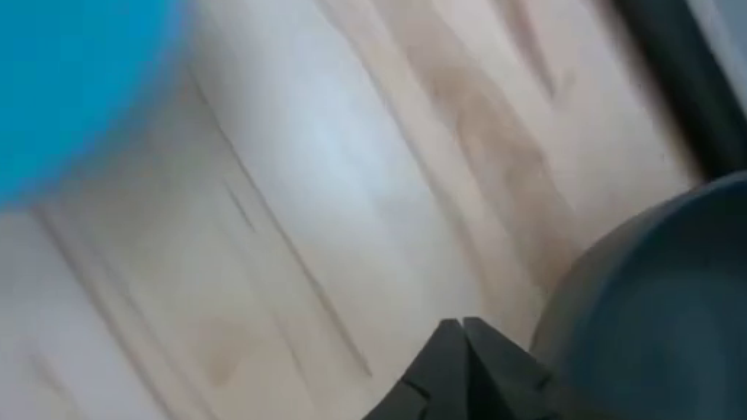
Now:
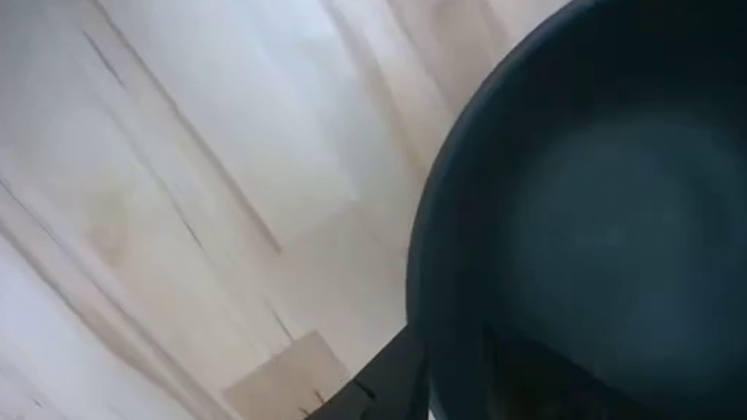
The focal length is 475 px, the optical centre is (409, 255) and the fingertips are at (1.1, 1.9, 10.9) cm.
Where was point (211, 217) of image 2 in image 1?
[313, 345]
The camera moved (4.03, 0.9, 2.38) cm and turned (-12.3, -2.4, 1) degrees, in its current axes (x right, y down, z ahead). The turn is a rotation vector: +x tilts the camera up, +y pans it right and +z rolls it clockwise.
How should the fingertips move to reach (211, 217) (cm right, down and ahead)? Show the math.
Match in image 1: (313, 345)
Lens distortion: small
Without the rotation = (313, 345) rotated by (12.3, 2.4, -1) degrees = (336, 243)
Shift in x = 336 - 211 = 125 px
Pixels from centre = 336 - 409 = -73 px
Depth = (focal length · move right - pixels from centre · move ahead) / shift = (475 · 4.03 - (-73) · 2.38) / 125 = (1914.25 - (-173.74)) / 125 = 2087.99 / 125 = 16.7 cm
Right of the camera = (x - centre x) · depth / focal length = (211 - 409) · 16.7 / 475 = -7.0 cm
Down from the camera = (y - centre y) · depth / focal length = (217 - 255) · 16.7 / 475 = -1.3 cm
Offset = (right, down, depth) - fingertips = (-7.0, -1.3, 16.7) - (1.1, 1.9, 10.9) = (-8.1, -3.2, 5.8) cm
Between the fingers? no
